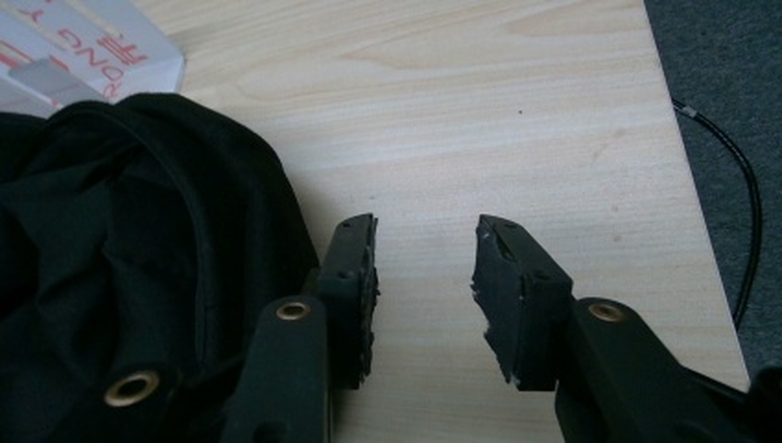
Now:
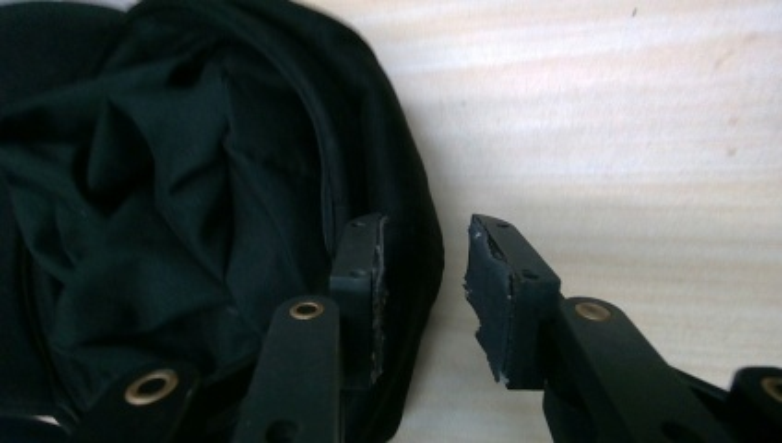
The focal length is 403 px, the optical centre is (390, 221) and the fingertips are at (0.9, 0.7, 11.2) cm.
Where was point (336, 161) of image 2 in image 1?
[213, 262]
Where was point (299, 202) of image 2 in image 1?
[180, 305]
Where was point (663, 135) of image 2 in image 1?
[555, 223]
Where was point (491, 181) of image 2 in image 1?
[397, 275]
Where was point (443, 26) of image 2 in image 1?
[354, 126]
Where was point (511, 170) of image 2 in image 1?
[417, 262]
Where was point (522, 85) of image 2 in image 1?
[426, 179]
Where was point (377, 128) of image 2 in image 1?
[256, 229]
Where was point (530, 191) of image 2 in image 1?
[435, 282]
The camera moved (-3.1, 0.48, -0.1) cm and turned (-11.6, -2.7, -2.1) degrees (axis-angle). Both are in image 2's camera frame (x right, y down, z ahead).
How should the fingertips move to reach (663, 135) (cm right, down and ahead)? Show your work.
In image 1: (555, 223)
Lens distortion: small
With the camera's turn undone = (555, 223) rotated by (11.6, 2.7, 2.1) degrees = (582, 146)
Parallax in x = 582 − 663 = -81 px
Pixels from centre = 582 − 390 = 192 px
Depth = (focal length × move right − pixels from centre × move ahead) ÷ parallax = (403 × (-3.1) − 192 × (-0.1)) ÷ (-81) = (-1249.3 − (-19.2)) ÷ (-81) = -1230.1 ÷ (-81) = 15.2 cm
Right of the camera = (x − centre x) × depth ÷ focal length = (663 − 390) × 15.2 ÷ 403 = 10.3 cm
Down from the camera = (y − centre y) × depth ÷ focal length = (135 − 221) × 15.2 ÷ 403 = -3.2 cm
Offset = (right, down, depth) − fingertips = (10.3, -3.2, 15.2) − (0.9, 0.7, 11.2) = (9.4, -3.9, 4.0) cm
Between the fingers? no
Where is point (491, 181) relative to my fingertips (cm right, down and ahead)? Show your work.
In image 1: (397, 275)
Lens distortion: small
With the camera's turn undone = (397, 275) rotated by (11.6, 2.7, 2.1) degrees = (415, 194)
Parallax in x = 415 − 491 = -76 px
Pixels from centre = 415 − 390 = 25 px
Depth = (focal length × move right − pixels from centre × move ahead) ÷ parallax = (403 × (-3.1) − 25 × (-0.1)) ÷ (-76) = (-1249.3 − (-2.5)) ÷ (-76) = -1246.8 ÷ (-76) = 16.4 cm
Right of the camera = (x − centre x) × depth ÷ focal length = (491 − 390) × 16.4 ÷ 403 = 4.1 cm
Down from the camera = (y − centre y) × depth ÷ focal length = (181 − 221) × 16.4 ÷ 403 = -1.6 cm
Offset = (right, down, depth) − fingertips = (4.1, -1.6, 16.4) − (0.9, 0.7, 11.2) = (3.2, -2.3, 5.2) cm
Between the fingers? no
